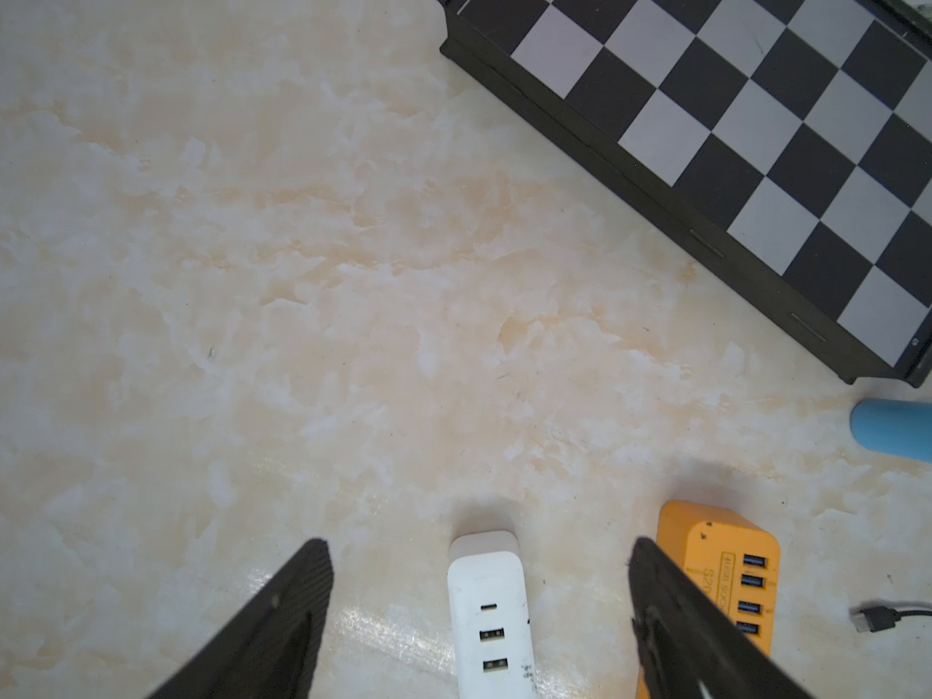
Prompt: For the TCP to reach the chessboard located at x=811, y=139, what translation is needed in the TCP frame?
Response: Right 174mm, up 84mm, forward 167mm.

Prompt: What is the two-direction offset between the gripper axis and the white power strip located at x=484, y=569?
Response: Right 2mm, down 100mm.

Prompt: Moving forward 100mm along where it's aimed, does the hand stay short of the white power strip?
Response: Nope.

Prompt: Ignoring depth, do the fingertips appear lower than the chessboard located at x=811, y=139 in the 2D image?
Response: Yep.

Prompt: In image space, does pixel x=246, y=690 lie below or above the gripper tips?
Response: Below.

